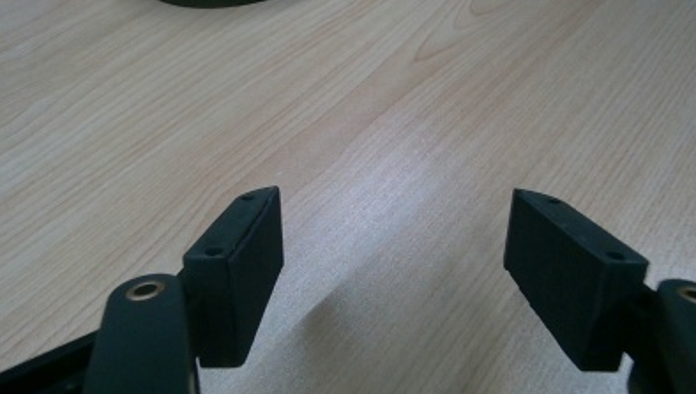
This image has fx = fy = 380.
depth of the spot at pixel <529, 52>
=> 17.2 cm
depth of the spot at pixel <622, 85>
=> 15.5 cm
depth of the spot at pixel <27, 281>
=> 13.4 cm
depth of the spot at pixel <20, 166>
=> 16.5 cm
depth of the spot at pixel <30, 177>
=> 16.1 cm
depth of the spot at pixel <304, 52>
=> 19.0 cm
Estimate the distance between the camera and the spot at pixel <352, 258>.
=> 12.6 cm
